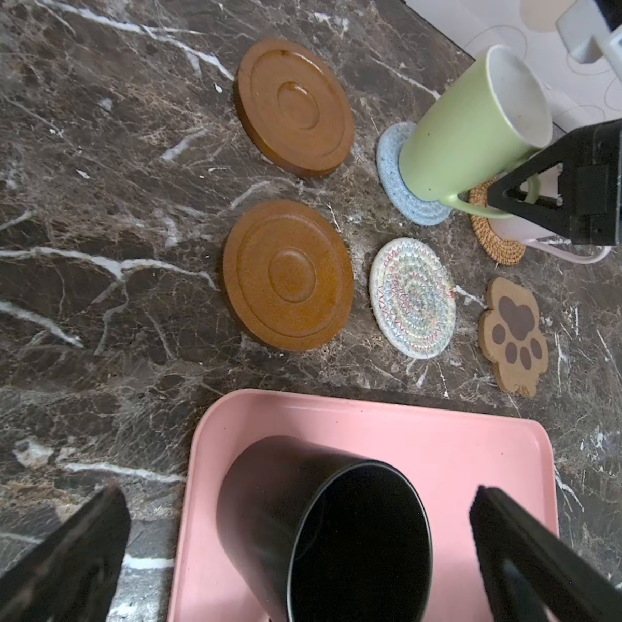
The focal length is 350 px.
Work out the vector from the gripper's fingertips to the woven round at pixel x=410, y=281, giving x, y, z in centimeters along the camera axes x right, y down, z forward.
(10.3, -7.6, 23.0)
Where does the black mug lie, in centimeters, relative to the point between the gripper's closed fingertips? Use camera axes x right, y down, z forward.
(-0.2, 3.3, 4.2)
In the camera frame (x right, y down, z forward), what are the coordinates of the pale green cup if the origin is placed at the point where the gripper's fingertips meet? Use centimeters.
(13.7, -17.9, 16.1)
